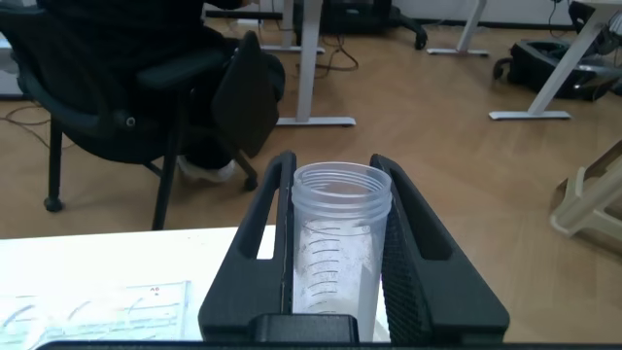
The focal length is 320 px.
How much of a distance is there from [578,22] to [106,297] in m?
2.869

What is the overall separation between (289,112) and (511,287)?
1.317 meters

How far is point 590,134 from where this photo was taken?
1874 mm

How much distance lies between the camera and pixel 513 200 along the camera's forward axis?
56.06 inches

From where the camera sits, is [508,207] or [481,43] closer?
[508,207]

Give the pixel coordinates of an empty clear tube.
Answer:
(339,243)

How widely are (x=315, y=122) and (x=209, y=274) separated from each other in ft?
4.693

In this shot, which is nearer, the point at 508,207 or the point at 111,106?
the point at 111,106

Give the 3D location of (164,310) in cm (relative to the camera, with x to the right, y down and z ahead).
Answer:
(-9.9, 9.1, 21.5)

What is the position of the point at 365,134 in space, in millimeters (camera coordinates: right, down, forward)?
(305, -233, 1681)

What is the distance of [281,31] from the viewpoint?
2651mm

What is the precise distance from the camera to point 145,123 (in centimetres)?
75.7

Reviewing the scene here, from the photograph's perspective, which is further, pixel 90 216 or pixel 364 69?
pixel 364 69

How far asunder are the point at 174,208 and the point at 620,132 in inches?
100.63

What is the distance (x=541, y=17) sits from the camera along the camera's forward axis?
3.119 metres

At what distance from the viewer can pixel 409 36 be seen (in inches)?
108.42

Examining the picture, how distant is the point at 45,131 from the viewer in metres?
1.493

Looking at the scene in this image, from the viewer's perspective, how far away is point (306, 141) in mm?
1598
